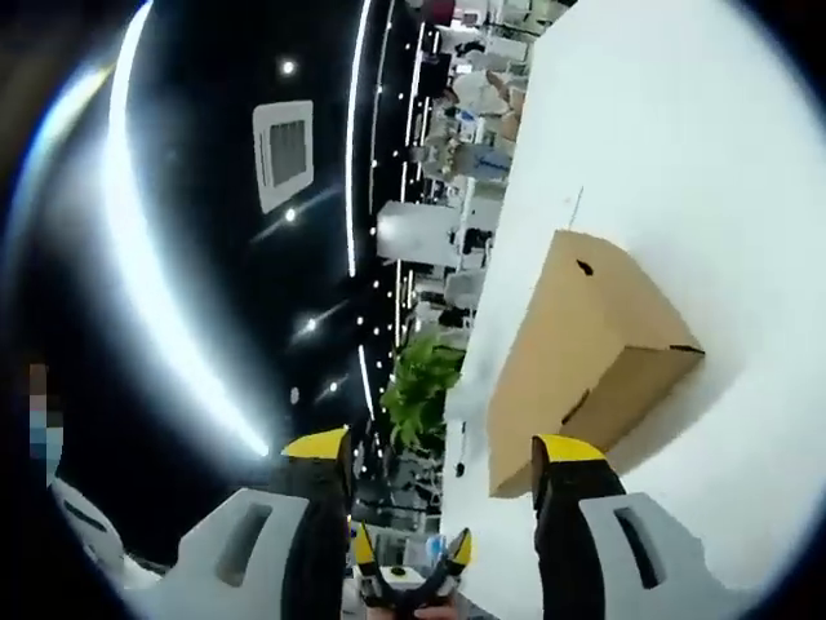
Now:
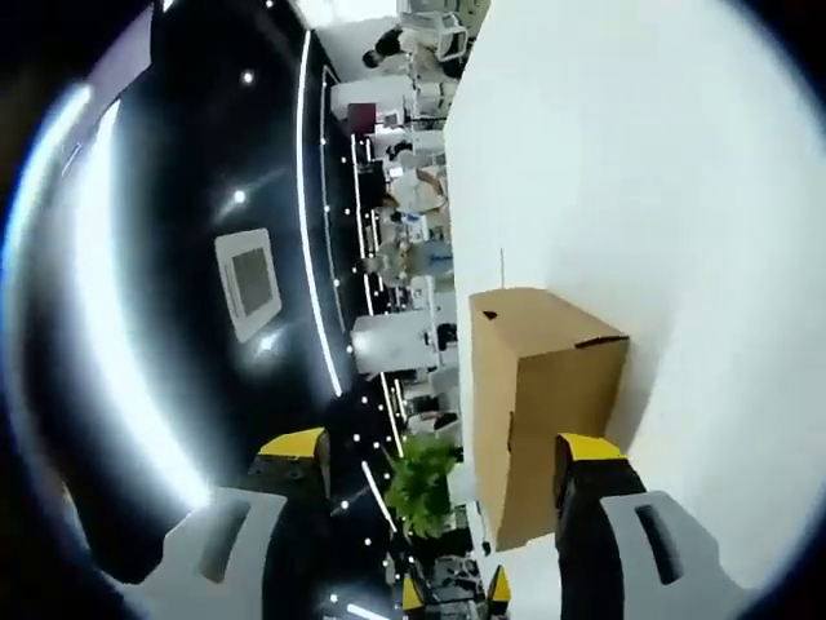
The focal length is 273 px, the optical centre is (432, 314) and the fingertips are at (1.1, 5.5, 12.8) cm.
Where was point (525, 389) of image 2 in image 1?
[612, 373]
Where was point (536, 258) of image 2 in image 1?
[618, 217]
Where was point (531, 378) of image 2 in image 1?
[622, 365]
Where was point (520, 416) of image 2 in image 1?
[594, 396]
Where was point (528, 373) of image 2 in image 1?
[622, 360]
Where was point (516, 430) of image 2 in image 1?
[583, 408]
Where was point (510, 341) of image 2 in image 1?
[610, 316]
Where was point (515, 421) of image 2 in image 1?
[587, 400]
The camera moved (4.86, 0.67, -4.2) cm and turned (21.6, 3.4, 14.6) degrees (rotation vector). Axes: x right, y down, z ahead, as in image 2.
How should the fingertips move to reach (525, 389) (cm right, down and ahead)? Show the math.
Same point in image 1: (612, 373)
Lens distortion: too large to triangulate
Depth by eye: about 16.2 cm
Right of the camera: about 5.9 cm
Down from the camera: about 4.8 cm
From the fingertips = (right, down, depth) - fingertips = (5.9, 4.8, 16.2) - (1.1, 5.5, 12.8) = (4.8, -0.7, 3.4) cm
If I closed now, would that point be between the fingertips? no
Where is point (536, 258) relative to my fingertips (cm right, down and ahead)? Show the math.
Same point in image 1: (618, 217)
Lens distortion: too large to triangulate
Depth by eye: about 32.0 cm
Right of the camera: about 13.0 cm
Down from the camera: about -7.0 cm
From the fingertips = (right, down, depth) - fingertips = (13.0, -7.0, 32.0) - (1.1, 5.5, 12.8) = (11.9, -12.5, 19.2) cm
If I closed now, would that point be between the fingertips? no
